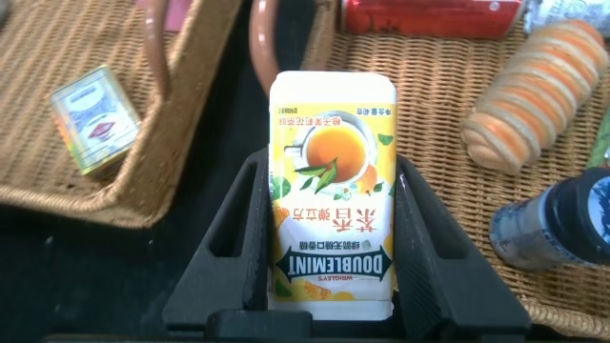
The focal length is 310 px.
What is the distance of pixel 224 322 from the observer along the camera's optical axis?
6.1 cm

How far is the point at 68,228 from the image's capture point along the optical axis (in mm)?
265

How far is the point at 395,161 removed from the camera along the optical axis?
0.100 metres

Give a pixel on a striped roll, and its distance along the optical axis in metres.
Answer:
(534,90), 0.228 metres

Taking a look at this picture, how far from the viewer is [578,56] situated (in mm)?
236

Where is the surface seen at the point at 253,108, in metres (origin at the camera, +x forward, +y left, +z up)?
(0.295, 0.048, 0.063)

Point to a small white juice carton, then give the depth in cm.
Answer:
[332,113], 9.5 cm

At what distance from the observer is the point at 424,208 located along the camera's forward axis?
92 mm

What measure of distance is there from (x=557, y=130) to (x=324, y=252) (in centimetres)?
23.4

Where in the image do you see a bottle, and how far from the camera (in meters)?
(562,224), 0.162 meters

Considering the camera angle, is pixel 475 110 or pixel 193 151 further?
pixel 193 151

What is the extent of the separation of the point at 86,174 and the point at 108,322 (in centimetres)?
11.9

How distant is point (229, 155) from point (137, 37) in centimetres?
17.7

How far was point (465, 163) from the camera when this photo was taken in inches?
10.17

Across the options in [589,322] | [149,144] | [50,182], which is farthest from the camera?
[50,182]

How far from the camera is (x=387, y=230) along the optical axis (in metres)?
0.097

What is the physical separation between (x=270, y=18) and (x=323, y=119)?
0.109m

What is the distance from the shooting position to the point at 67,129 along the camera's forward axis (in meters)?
0.269

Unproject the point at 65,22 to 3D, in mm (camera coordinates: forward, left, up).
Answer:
(342, 265, 170)

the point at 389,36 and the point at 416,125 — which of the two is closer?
the point at 416,125
